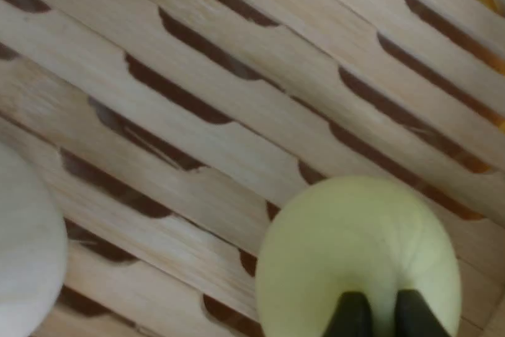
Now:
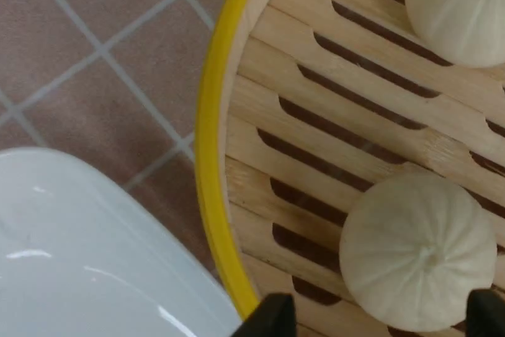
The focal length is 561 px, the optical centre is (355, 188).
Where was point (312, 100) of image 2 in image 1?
out of view
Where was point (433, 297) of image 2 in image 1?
out of view
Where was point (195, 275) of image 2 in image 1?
out of view
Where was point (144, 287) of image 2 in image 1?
out of view
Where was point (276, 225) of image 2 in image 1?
out of view
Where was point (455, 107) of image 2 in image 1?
[74, 33]
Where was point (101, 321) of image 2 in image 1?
out of view
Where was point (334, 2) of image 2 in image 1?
out of view
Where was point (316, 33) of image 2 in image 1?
out of view
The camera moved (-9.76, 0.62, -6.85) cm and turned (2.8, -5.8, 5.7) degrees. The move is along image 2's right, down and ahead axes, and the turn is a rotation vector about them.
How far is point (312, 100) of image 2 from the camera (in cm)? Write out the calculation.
Match in image 1: out of view, so can't triangulate
Estimated depth ~ 21.1 cm
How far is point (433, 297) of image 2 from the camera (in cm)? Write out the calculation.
Match in image 1: out of view, so can't triangulate
Estimated depth ~ 17.6 cm
